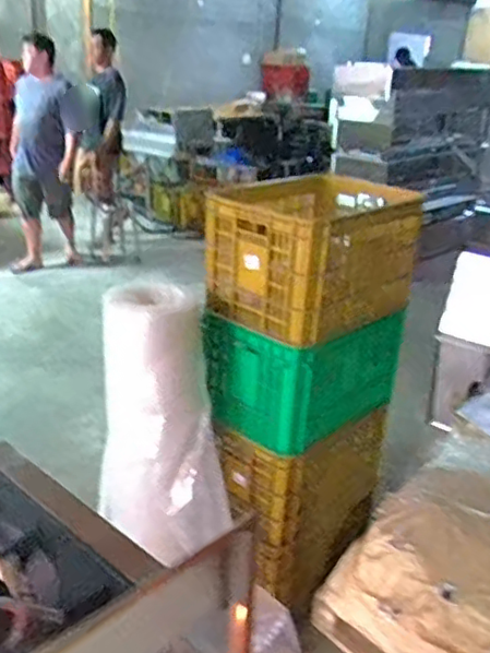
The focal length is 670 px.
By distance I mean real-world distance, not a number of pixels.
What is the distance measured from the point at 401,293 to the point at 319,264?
0.390 meters

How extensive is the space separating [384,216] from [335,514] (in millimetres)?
857

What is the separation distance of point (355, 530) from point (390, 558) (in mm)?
440

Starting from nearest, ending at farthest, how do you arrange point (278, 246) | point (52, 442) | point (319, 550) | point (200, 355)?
point (278, 246) → point (200, 355) → point (319, 550) → point (52, 442)

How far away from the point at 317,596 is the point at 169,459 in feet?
2.133

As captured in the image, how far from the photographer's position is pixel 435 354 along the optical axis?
9.412 ft

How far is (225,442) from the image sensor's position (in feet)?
5.731

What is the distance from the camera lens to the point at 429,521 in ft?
5.411

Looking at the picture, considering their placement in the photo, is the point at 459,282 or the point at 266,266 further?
the point at 459,282

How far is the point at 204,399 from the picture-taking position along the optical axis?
170.3 cm

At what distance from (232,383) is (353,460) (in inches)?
18.89

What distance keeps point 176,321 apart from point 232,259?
201 mm

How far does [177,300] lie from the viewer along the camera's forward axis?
165.7 centimetres

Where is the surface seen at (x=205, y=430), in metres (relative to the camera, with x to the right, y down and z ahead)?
(-0.101, 0.268, 1.709)

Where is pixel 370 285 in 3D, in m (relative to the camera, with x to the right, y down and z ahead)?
(0.329, -0.107, 1.774)

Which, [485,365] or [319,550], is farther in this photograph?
[485,365]

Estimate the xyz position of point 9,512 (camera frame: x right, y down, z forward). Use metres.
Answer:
(-0.276, 0.217, 0.766)

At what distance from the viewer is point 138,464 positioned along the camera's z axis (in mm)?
1641

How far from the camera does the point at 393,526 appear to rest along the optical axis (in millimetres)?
1702

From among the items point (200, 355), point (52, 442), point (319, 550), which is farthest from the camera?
point (52, 442)

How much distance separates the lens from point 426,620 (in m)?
1.547

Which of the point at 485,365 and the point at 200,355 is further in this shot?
the point at 485,365

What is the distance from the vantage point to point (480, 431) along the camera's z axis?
2.044 m
